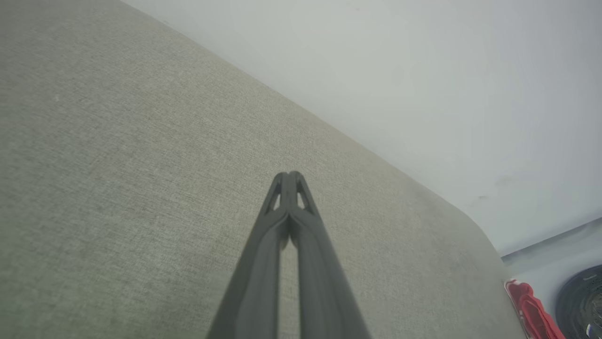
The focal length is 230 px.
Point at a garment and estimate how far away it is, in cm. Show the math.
Location: (529, 306)
Edges: (520, 320), (543, 305)
Apparent size = sqrt((543 - 520)^2 + (320 - 305)^2) = 27 px
Real size ≈ 4.9 cm
Distance from the camera = focal length * real size / apparent size = 230 * 4.9 / 27 = 41.7 cm
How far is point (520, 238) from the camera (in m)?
0.958
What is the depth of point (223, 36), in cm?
54.3
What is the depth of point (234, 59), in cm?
57.3
